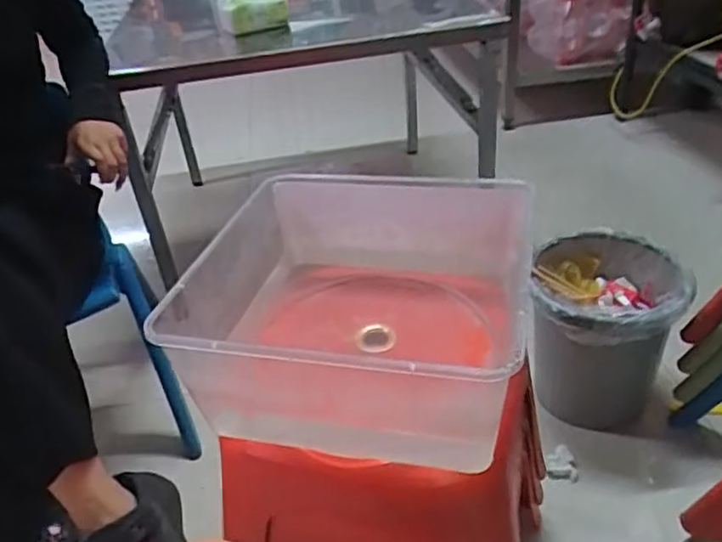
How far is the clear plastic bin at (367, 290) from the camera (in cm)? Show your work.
Edges: (144, 324), (528, 324)
Real span ≈ 37.5 cm
Span in the image = 528 - 144 = 384 px
Focal length ≈ 640 px
Distance = focal length · real span / span in the image = 640 · 37.5 / 384 = 62.5 cm
